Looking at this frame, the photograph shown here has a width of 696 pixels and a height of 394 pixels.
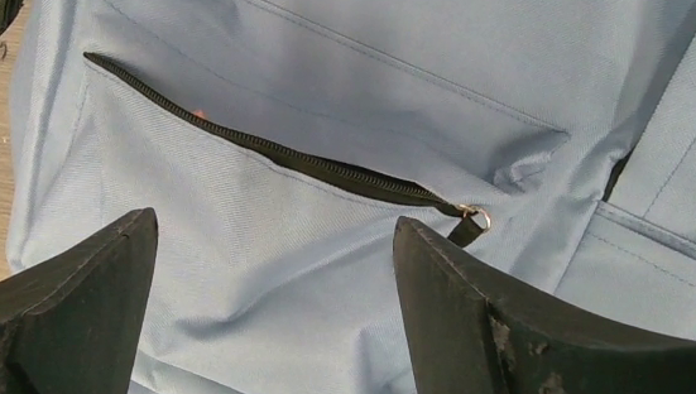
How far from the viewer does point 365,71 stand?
0.808ft

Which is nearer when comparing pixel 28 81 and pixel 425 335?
pixel 425 335

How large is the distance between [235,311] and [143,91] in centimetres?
11.2

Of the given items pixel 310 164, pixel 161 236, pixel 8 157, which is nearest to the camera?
pixel 310 164

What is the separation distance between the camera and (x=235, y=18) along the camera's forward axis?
241 mm

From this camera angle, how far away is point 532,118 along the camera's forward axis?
9.79 inches

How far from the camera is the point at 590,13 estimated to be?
0.758 feet

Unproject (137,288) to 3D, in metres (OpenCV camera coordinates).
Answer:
(-0.051, 0.022, 0.129)

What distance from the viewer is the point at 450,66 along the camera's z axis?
0.244 metres

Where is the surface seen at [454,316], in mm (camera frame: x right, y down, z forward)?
(18, 21, 102)

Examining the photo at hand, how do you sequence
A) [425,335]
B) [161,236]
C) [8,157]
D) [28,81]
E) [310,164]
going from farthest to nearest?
[8,157]
[28,81]
[161,236]
[310,164]
[425,335]

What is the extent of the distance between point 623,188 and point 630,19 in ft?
0.240

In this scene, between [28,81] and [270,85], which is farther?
[28,81]

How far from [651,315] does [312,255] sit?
15.2 cm

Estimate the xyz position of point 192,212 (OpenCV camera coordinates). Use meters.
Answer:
(-0.068, 0.007, 0.233)

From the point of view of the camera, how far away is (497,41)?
0.782ft

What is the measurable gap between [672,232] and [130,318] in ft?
0.754

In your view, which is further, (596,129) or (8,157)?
(8,157)

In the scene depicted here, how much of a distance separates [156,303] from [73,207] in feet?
0.212

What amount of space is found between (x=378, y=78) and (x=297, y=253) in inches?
3.37

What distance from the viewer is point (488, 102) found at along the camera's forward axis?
0.812ft

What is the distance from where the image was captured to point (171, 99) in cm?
22.0

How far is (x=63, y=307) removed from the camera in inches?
3.32
